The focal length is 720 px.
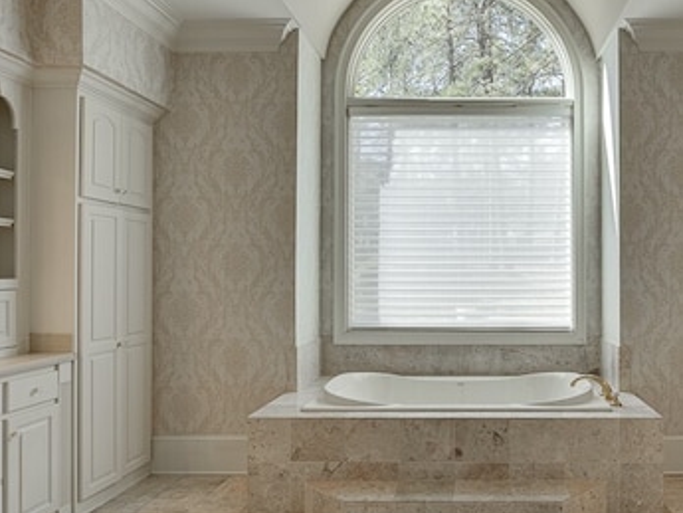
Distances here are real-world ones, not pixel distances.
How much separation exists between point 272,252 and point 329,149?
852mm

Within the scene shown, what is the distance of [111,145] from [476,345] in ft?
8.06

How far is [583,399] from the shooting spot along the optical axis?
366cm

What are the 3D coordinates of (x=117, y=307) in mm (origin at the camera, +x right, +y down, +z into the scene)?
(-1206, 287, 4167)

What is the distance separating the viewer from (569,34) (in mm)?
4701

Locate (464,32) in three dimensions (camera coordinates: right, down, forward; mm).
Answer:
(841, -1515, 4874)

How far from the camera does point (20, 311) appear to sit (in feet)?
12.3

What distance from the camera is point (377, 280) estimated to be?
15.8 feet

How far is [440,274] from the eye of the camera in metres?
4.76

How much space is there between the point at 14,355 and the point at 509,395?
267 cm

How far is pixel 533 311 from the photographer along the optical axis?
15.2 ft

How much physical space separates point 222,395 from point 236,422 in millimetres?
189

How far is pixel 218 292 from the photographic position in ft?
14.9

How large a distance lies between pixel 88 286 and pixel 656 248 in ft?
10.5

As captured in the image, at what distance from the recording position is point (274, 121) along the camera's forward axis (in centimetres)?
454

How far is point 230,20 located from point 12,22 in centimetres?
128

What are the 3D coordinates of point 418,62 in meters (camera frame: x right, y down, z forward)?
(0.53, -1.31, 4.90)

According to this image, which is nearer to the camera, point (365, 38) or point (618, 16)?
point (618, 16)

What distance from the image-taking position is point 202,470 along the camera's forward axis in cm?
450
